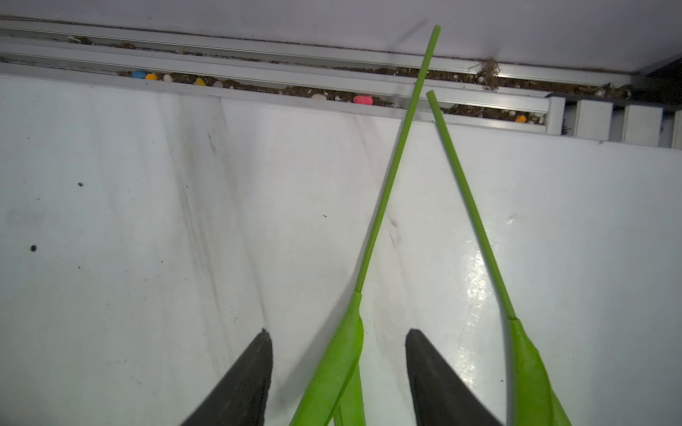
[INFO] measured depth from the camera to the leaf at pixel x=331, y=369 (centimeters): 14.7
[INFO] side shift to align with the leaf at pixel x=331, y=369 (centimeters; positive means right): -0.4
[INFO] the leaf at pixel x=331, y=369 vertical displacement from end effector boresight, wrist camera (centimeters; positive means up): -6.0
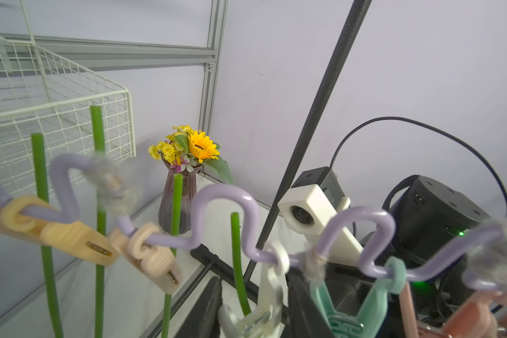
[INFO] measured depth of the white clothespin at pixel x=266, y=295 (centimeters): 8.2
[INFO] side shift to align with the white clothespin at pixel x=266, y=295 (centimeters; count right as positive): 0.4
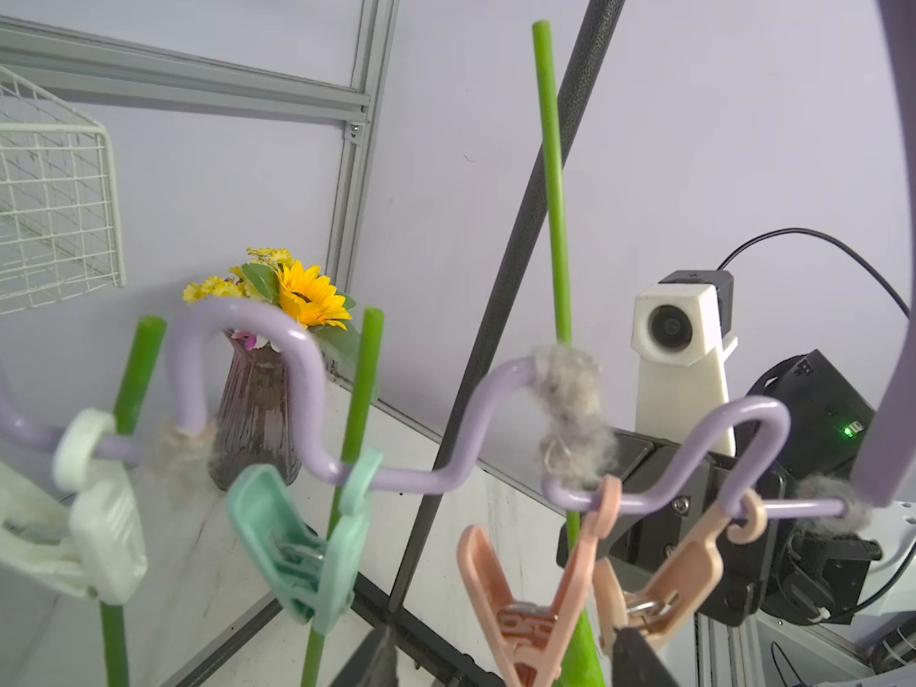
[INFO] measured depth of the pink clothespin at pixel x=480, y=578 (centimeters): 12.0
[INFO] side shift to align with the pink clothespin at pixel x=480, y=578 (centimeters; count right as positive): -0.8
